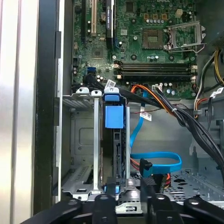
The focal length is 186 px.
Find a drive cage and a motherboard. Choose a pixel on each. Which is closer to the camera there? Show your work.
Drive cage: at (96, 144), depth ≈ 21.8 cm
Motherboard: at (155, 46), depth ≈ 36.6 cm
Depths: 21.8 < 36.6
Closer: drive cage
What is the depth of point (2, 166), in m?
0.361
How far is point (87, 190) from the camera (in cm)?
22.3
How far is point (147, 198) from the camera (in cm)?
12.2
